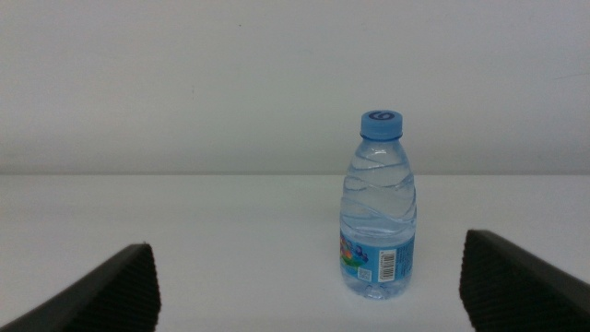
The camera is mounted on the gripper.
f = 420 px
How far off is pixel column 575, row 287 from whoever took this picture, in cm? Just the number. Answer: 8.3
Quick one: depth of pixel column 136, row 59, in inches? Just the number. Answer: 24.3
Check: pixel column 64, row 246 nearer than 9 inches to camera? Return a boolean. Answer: false
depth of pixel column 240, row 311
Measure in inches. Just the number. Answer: 14.9
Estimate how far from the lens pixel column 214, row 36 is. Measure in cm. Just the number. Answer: 59.4
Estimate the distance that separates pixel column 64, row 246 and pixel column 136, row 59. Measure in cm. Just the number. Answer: 29.1
